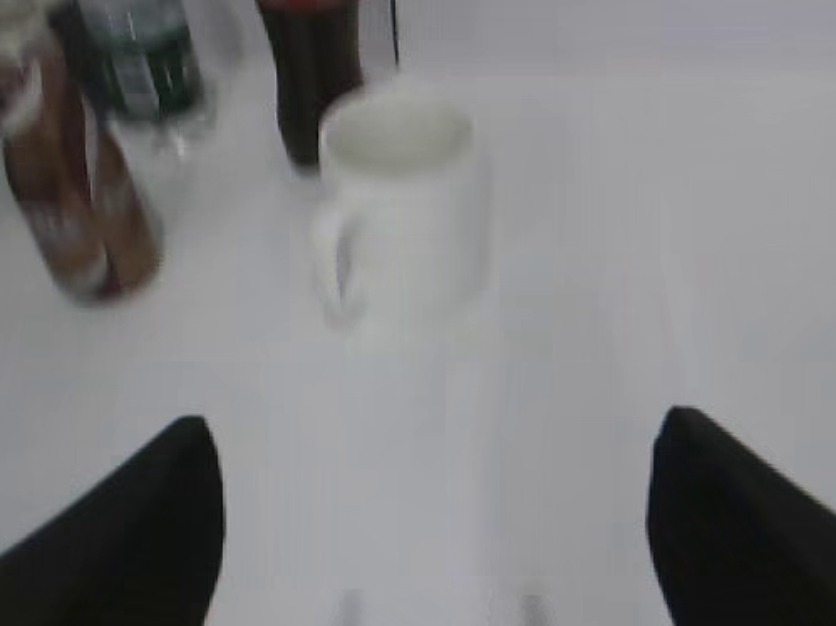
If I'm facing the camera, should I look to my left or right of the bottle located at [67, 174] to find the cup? left
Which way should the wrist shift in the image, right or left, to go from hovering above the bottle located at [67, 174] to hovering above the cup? right
